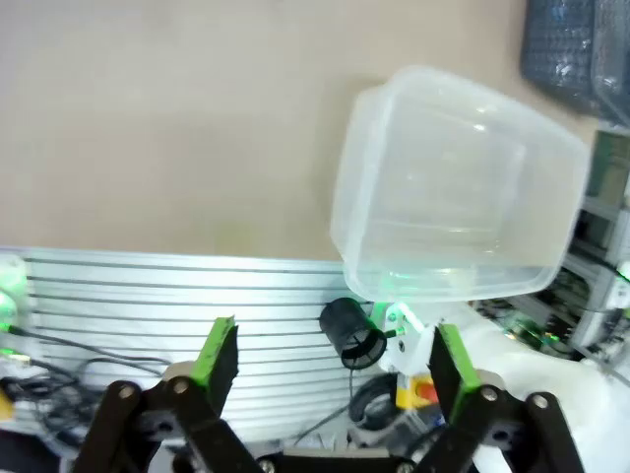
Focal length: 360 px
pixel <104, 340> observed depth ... 48.4 centimeters
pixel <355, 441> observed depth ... 75.1 centimeters
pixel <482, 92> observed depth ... 28.3 centimeters
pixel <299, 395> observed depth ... 65.4 centimeters
